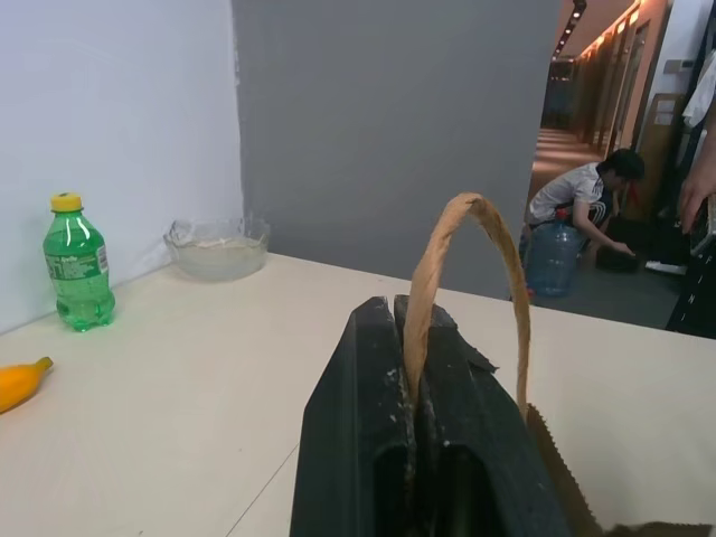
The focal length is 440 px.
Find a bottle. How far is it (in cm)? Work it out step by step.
Pixel: (75, 252)
Edges: (62, 193), (92, 326)
Span in the image = √((92 - 62)² + (326 - 193)²) = 136 px
True span ≈ 16.2 cm
Depth = focal length × true span / span in the image = 440 × 16.2 / 136 = 52.4 cm
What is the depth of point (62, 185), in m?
0.55
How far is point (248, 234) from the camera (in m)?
0.79
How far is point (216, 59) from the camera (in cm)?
72.9
